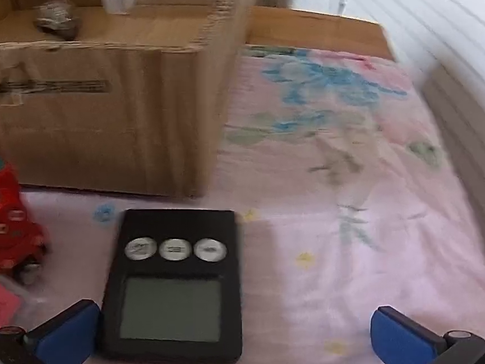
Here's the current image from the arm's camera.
I need the width of the black timer. No need to be exact.
approx. 2 inches
how far away is the black timer from the camera in this shot
No need to be exact.
approx. 6 inches
Roughly how far is the cardboard box @ x=126, y=105 from the black timer @ x=169, y=305 in the actual scene? No need to be exact.
approx. 3 inches
Find the depth of the cardboard box. No need to be exact.
approx. 6 inches
